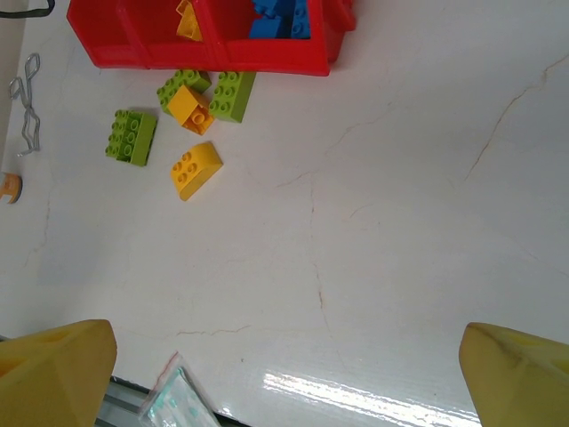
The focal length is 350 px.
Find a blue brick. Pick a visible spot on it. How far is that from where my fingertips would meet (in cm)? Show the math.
Where the fingertips would meet: at (287, 338), depth ≈ 9.4 cm
Blue brick: at (277, 27), depth ≈ 31.4 cm
Forward = object depth - fingertip depth = 31.4 - 9.4 = 22.0 cm
Right of the fingertips ≈ -0.6 cm
Down from the fingertips ≈ -20.2 cm
Total distance = √(forward² + right² + down²) = √(22.0² + (-0.6)² + (-20.2)²) = 29.9 cm
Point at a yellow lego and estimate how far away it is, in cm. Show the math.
Position in the image: (198, 164)
Edges: (176, 187), (214, 148)
Apparent size = √((214 - 176)² + (187 - 148)²) = 54 px
True size ≈ 5.8 cm
Distance = focal length × true size / apparent size = 350 × 5.8 / 54 = 37.6 cm
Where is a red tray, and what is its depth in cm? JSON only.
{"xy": [135, 20], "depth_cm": 36.6}
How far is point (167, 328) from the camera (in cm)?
38.0
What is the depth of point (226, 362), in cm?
33.5
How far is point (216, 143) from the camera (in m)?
0.38
